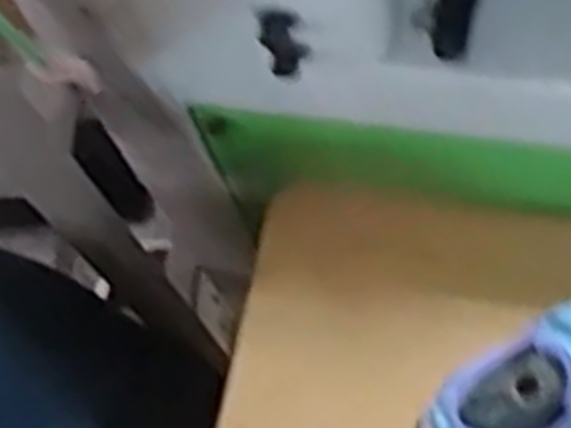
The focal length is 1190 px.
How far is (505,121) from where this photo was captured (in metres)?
0.479

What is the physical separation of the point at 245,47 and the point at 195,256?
28.6 cm

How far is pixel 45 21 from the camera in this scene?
0.477 metres

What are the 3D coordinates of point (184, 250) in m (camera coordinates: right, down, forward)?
(-0.062, 0.022, 0.746)

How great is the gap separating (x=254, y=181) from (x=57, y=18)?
0.167m

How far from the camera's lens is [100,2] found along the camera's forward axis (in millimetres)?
466

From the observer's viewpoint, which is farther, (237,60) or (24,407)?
(24,407)

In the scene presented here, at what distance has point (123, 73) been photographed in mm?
515

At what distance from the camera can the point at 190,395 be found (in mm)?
630

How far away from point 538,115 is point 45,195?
23.1 centimetres

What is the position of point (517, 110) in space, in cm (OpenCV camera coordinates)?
(9.4, -4.2, 47.3)

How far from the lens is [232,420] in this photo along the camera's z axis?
1.855 feet

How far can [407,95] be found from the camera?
48.6 centimetres

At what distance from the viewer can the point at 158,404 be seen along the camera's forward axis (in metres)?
0.625

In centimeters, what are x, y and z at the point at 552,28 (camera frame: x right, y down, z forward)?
(10.9, -7.6, 47.7)

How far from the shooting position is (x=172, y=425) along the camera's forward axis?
0.630 m

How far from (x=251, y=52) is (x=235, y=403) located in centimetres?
17.9

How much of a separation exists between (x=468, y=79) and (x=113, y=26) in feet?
0.475

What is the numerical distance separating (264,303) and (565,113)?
18.7cm
